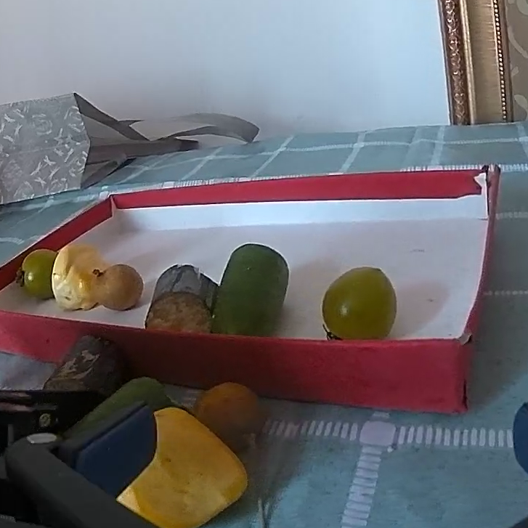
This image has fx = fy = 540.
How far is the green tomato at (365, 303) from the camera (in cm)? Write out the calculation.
Real span ~ 3.3 cm
Endpoints: (322, 303), (396, 303)
Span in the image = 396 - 322 = 74 px
Distance = focal length * real span / span in the image = 540 * 3.3 / 74 = 24.1 cm
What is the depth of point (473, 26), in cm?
61.4
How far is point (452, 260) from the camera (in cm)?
30.9
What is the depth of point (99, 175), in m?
0.61
